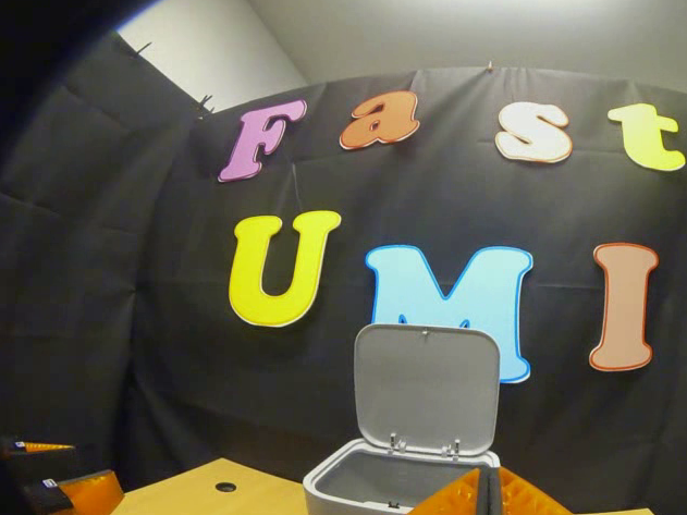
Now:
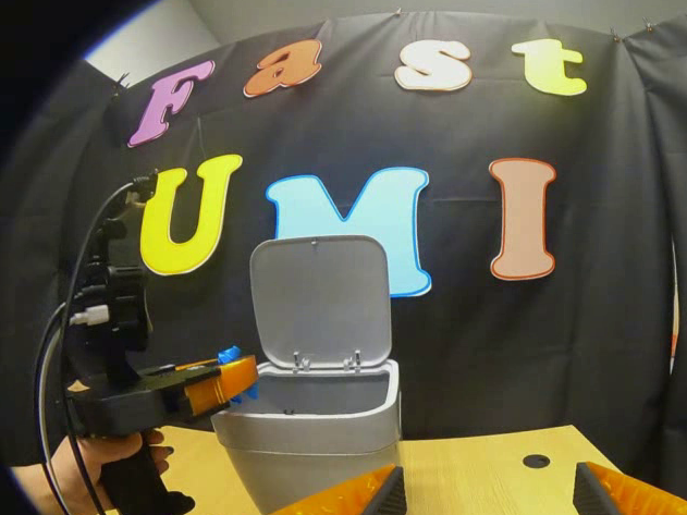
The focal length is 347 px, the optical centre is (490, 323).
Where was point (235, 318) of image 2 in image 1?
[323, 378]
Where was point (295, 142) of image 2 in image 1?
[395, 206]
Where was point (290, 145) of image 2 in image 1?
[389, 208]
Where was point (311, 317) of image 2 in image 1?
[414, 404]
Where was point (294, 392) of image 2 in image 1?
[386, 470]
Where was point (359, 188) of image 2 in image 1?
[462, 267]
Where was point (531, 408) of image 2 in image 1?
[612, 491]
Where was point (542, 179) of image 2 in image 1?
[645, 266]
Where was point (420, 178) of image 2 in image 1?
[524, 260]
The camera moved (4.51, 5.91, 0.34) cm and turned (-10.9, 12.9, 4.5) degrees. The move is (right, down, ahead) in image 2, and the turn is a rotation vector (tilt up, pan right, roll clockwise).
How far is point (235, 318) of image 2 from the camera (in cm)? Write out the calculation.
Match in image 1: (323, 378)
Lens distortion: too large to triangulate
Depth by eye ≈ 60.8 cm
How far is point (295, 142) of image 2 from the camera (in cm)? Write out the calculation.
Match in image 1: (395, 206)
Lens distortion: too large to triangulate
Depth by eye ≈ 56.9 cm
